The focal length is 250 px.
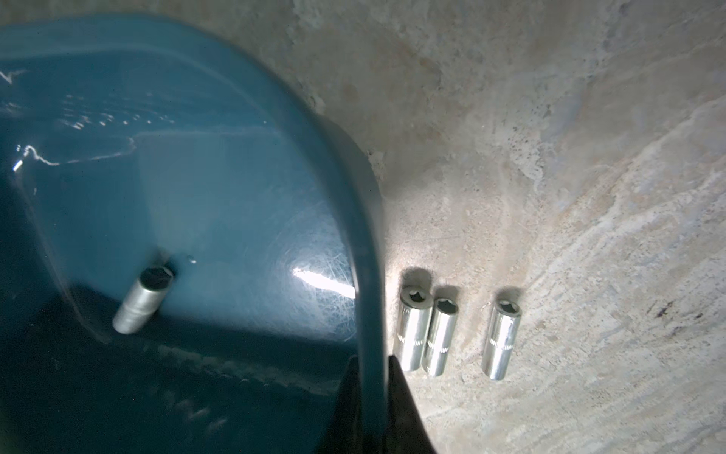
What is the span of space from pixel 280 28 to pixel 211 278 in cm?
12.9

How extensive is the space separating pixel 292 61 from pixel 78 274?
182mm

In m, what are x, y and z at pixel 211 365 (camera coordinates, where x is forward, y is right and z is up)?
(0.154, -0.095, -0.080)

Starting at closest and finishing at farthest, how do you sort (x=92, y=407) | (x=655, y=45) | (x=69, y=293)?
(x=655, y=45) → (x=92, y=407) → (x=69, y=293)

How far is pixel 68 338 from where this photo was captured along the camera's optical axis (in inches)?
6.21

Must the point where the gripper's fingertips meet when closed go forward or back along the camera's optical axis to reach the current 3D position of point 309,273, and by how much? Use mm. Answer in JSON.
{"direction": "forward", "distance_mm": 51}

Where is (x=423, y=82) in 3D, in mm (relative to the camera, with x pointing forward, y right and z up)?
(117, 25, 60)

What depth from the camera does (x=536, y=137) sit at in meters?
0.12

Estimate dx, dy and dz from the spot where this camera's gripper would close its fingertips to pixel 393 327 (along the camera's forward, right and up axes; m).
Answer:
(0.073, 0.016, -0.012)

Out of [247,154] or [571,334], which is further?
[571,334]

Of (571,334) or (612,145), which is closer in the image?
(612,145)

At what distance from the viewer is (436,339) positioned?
0.542 feet

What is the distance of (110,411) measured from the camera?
0.14m

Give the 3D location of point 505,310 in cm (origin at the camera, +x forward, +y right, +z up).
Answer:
(15.3, 8.2, -4.8)

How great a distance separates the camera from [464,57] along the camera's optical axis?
0.11 m

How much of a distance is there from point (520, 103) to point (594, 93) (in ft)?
0.10

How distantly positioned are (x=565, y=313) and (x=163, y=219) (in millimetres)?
242

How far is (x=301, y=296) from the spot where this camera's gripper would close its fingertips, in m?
0.07

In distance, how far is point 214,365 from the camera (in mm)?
154

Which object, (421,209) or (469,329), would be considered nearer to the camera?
(421,209)

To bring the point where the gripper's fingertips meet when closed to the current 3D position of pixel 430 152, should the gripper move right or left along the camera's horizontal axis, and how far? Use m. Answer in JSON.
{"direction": "right", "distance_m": 0.030}

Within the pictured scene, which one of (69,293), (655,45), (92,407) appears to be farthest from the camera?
(69,293)

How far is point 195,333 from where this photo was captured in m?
0.16

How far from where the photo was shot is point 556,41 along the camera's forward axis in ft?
0.35

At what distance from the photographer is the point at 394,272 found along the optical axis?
15.6cm

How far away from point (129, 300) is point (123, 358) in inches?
1.38

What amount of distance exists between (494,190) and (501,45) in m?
0.06
